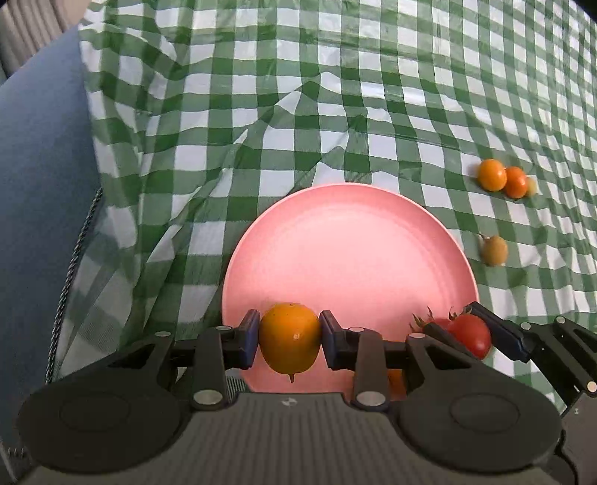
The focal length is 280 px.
Q1. Give a pixel on the pink plate, and its distance along the optical axis in cm. It may not be in the frame, in which case answer "not visible".
A1. (351, 239), 22.3 cm

Q2. camera to pixel (430, 55) distance pls
Report lengths in cm. Tell me briefly.
A2. About 31.3 cm from the camera.

Q3. Distance of the orange tomato near (290, 338) from the lens? Report lengths in cm. Answer in a sentence. It may not be in the frame, in which case answer "not visible".
A3. Its depth is about 12.4 cm.

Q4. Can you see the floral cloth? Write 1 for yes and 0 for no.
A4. 0

